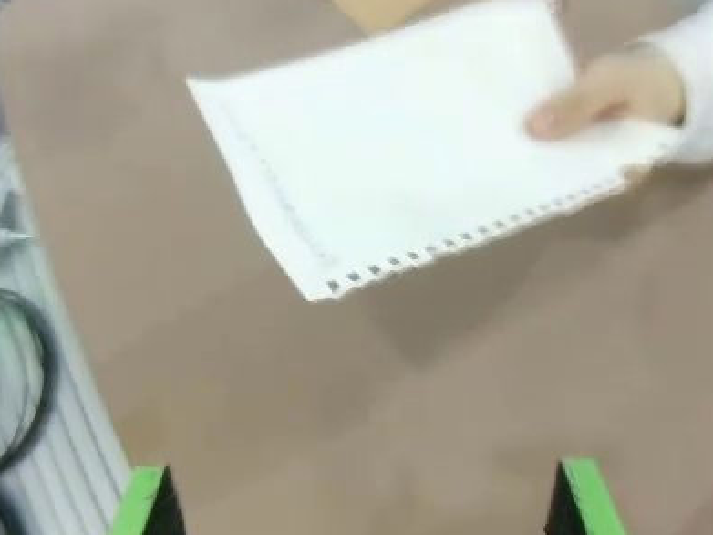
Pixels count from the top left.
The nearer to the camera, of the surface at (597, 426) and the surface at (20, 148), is the surface at (597, 426).
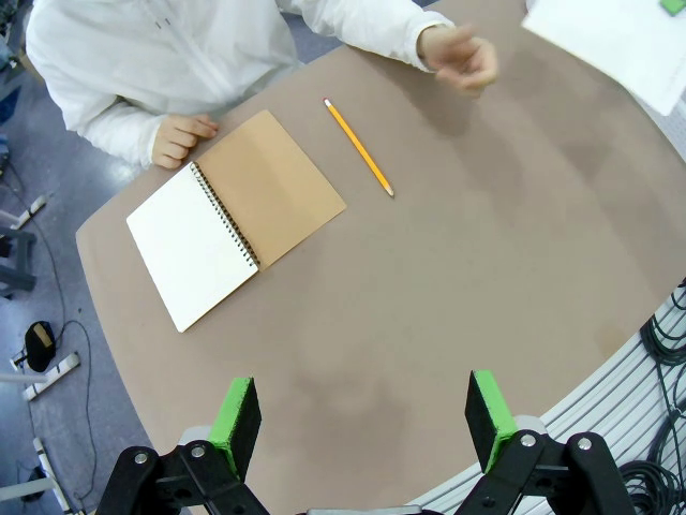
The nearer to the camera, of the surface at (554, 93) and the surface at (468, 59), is the surface at (468, 59).
